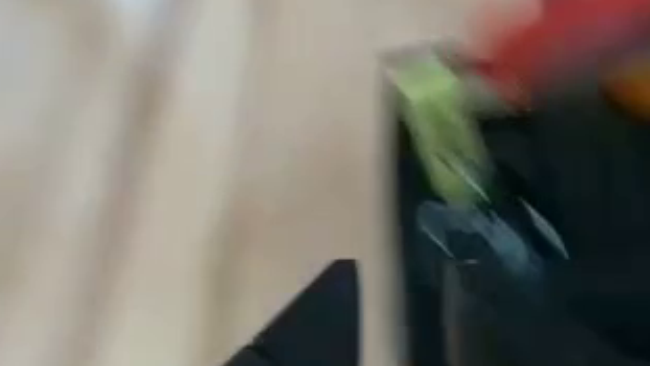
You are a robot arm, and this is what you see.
Prompt: Length of the straight line joining the point at x=178, y=364 and the point at x=450, y=65 (inches)? Leave out the unit.
Response: 5.6

Prompt: Quick check: how far is the point at x=460, y=72 from the point at x=51, y=21 (inches)? Leave out the unit.
Response: 10.4

Prompt: The point at x=460, y=72: less than 20 inches from camera? True or false?
Response: true

Prompt: How far is the point at x=450, y=65 from me, looking through this camera (inches)? Leave out the unit.
Response: 9.6

